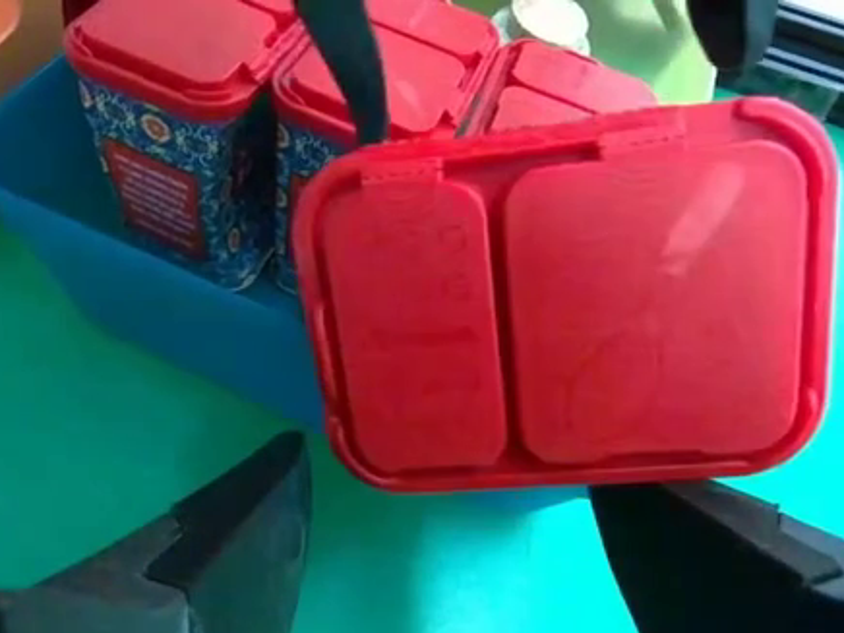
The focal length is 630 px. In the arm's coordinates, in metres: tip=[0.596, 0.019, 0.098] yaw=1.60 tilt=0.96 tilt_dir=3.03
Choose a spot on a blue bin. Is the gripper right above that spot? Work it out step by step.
Blue bin: pixel (229, 335)
Where the gripper would land: (459, 457)
Error right in the picture ≈ -0.048 m
Error up in the picture ≈ 0.047 m
Picture right, in the arm's axes = (cos(yaw), sin(yaw)) = (cos(1.60), sin(1.60)) = (-0.029, 1.000)
Picture up, in the arm's axes = (-sin(yaw), cos(yaw)) = (-1.000, -0.029)
Move = error right × picture right + error up × picture up = -0.048 × (-0.029, 1.000) + 0.047 × (-1.000, -0.029) = (-0.046, -0.049) m
Target = tip + move = (0.596, 0.019) + (-0.046, -0.049) = (0.550, -0.030) m
Length of the move = √((-0.046)² + (-0.049)²) = 0.067 m
Lined up (within 0.02 m)? 0.067 ≥ 0.02, so no
